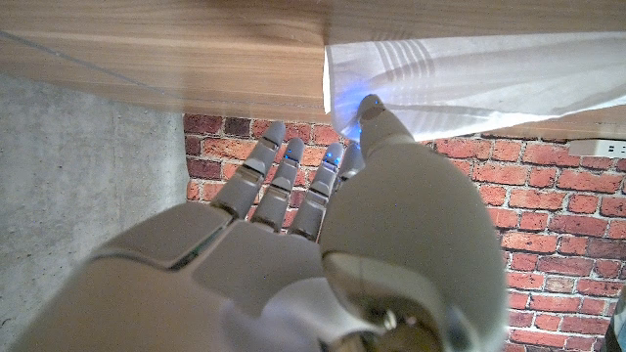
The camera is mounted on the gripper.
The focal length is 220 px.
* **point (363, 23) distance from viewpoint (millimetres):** 149
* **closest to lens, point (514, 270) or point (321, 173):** point (321, 173)
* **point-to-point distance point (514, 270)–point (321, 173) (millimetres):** 957
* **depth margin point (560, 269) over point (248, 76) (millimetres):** 468
